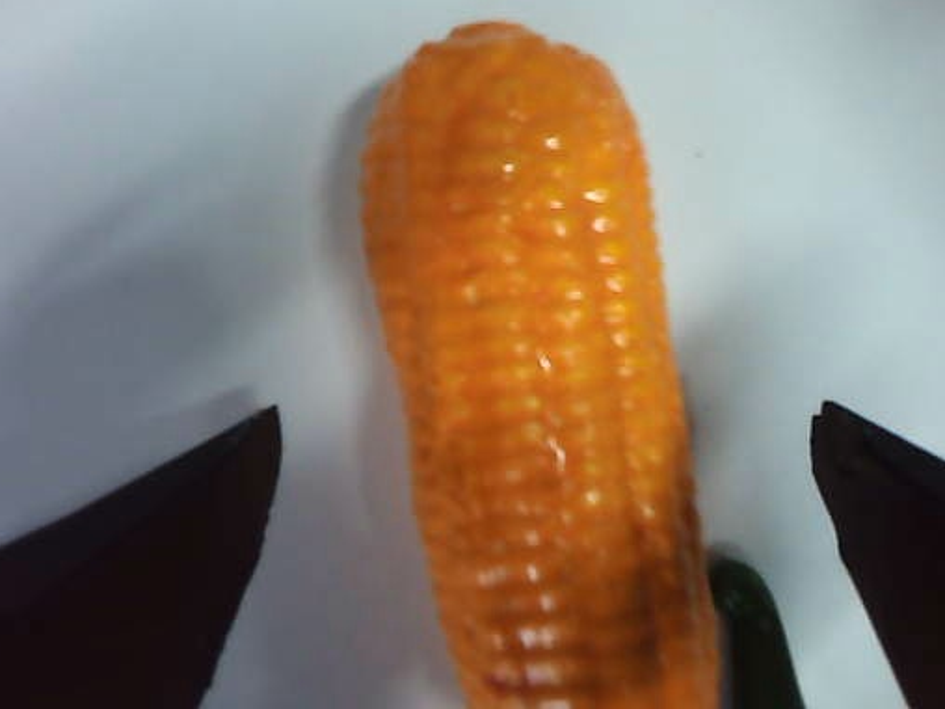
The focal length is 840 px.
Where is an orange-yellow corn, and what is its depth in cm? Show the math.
Position in the image: (512, 254)
Opposite edges: (405, 395), (672, 354)
Span in the image = √((672 - 405)² + (395 - 354)²) = 270 px
Real span ≈ 4.4 cm
Depth = focal length · real span / span in the image = 840 · 4.4 / 270 = 13.7 cm
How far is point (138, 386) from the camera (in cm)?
16.1
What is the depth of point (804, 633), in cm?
9.7
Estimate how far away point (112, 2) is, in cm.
17.7
